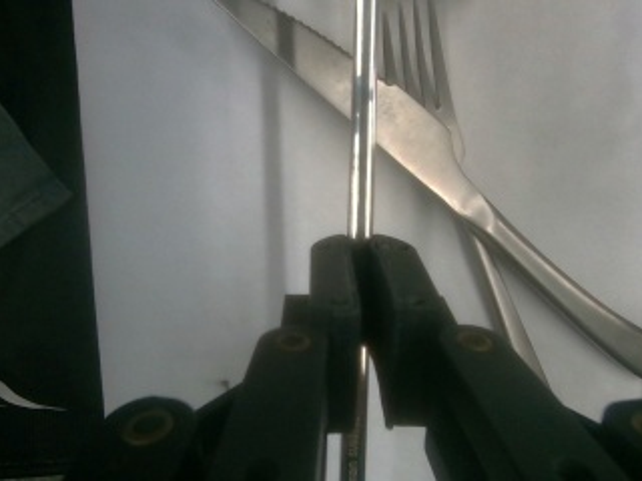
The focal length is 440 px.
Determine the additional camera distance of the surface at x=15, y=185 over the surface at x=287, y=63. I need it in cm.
5.3
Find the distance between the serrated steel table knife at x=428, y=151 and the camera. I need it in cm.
15.1
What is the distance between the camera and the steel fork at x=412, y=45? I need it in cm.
16.1
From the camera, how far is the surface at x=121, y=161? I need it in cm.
15.5
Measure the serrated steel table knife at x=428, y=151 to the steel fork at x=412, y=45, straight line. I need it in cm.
4.3
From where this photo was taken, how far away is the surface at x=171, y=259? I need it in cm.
16.0
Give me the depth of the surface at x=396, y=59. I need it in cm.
16.0
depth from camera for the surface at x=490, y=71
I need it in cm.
16.4
